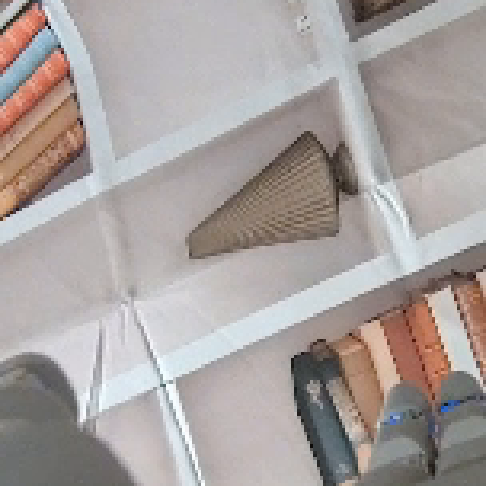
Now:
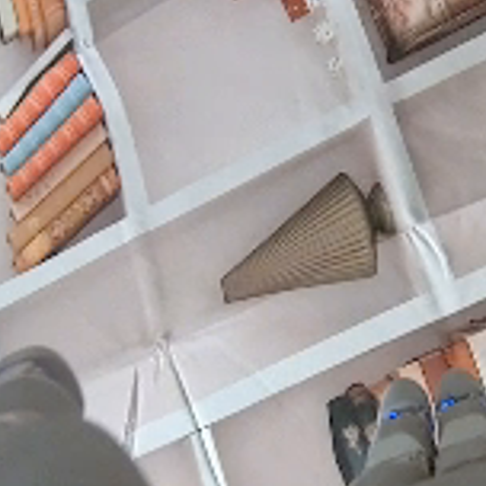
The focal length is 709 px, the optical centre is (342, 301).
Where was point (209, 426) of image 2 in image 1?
[174, 381]
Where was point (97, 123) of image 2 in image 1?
[63, 76]
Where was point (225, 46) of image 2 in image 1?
[193, 1]
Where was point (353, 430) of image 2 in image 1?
[315, 384]
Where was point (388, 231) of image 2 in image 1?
[352, 191]
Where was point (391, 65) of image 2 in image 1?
[359, 25]
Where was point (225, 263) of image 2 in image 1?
[190, 220]
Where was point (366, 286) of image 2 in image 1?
[329, 244]
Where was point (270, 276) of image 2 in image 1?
[233, 234]
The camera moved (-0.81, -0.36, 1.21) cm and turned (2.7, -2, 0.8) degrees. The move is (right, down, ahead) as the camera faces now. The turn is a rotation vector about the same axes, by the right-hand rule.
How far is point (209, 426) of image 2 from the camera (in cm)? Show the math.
In image 1: (174, 381)
Lens distortion: small, but non-square pixels can throw off triangulation
Depth by eye ~ 51.2 cm
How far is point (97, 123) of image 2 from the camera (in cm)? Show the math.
In image 1: (63, 76)
Lens distortion: small, but non-square pixels can throw off triangulation
Depth by eye ~ 58.0 cm
